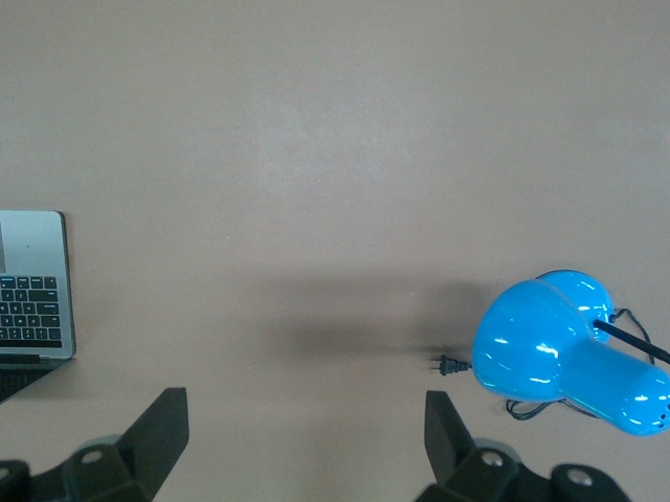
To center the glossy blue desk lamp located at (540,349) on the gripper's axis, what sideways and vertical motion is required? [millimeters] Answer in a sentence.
The sideways and vertical offset from the gripper's axis to the glossy blue desk lamp located at (540,349) is 183 mm right and 42 mm down.

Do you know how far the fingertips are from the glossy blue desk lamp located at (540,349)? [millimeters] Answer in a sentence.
The glossy blue desk lamp located at (540,349) sits 252 mm from the gripper's fingertips.

